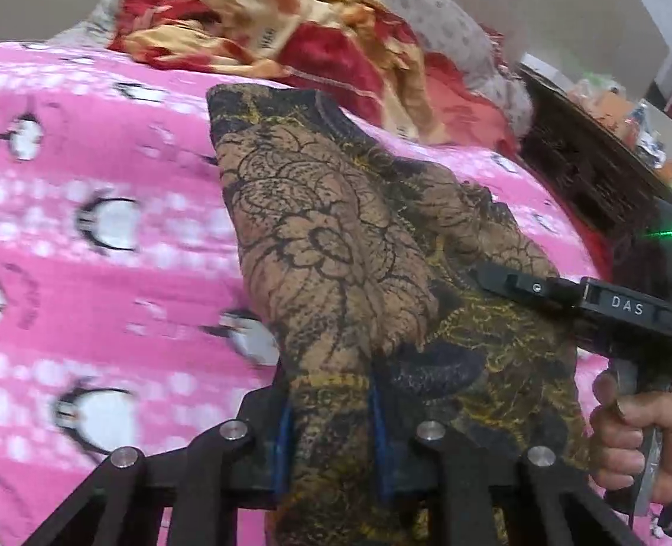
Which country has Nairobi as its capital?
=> Kenya
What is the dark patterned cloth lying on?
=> A pink sheet with penguins
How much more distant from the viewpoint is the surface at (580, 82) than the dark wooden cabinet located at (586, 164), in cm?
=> 22.6 cm.
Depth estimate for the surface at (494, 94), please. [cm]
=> 96.3 cm.
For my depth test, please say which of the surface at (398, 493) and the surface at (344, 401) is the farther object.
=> The surface at (344, 401).
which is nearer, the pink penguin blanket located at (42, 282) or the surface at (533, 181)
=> The pink penguin blanket located at (42, 282).
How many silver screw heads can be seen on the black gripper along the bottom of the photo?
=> Four
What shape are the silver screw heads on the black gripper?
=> Round
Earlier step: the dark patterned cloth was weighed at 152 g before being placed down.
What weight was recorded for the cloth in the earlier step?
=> 152 g
